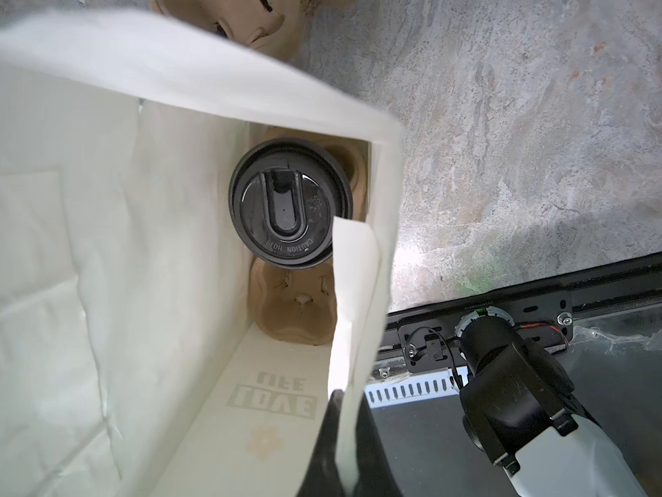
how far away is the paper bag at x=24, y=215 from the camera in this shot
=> 3.7 inches, roughly.
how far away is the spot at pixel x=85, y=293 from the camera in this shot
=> 4.9 inches, roughly.
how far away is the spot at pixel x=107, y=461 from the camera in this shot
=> 5.6 inches, roughly.
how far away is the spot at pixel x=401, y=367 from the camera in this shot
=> 14.0 inches, roughly.
